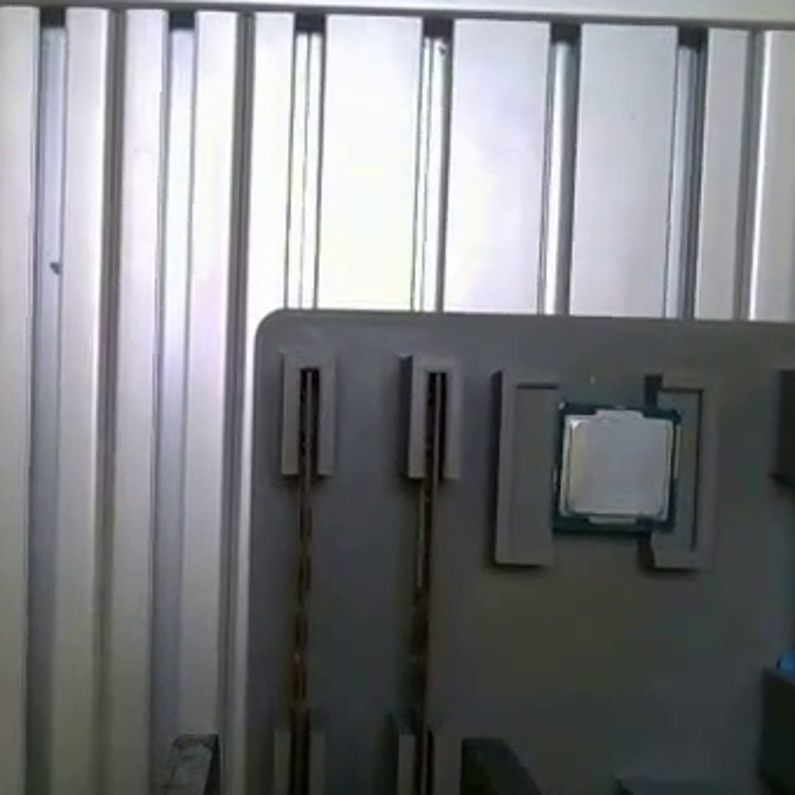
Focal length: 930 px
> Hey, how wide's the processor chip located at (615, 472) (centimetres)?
3.4
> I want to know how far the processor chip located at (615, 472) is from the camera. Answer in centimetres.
27.1
